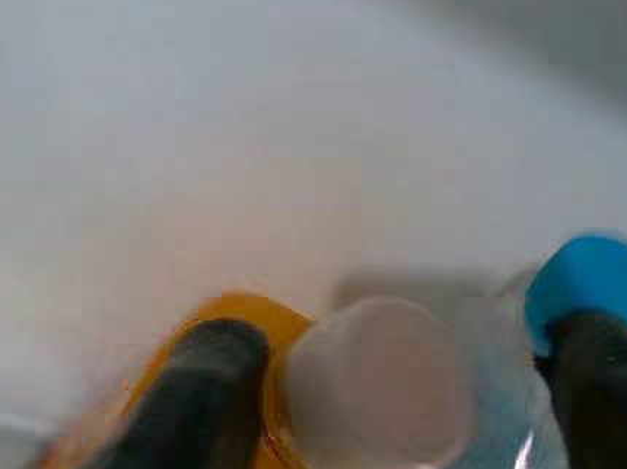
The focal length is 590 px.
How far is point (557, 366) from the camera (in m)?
0.091
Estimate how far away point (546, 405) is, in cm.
10.4
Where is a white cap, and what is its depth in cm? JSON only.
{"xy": [376, 382], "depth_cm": 7.9}
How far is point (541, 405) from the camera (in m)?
0.104
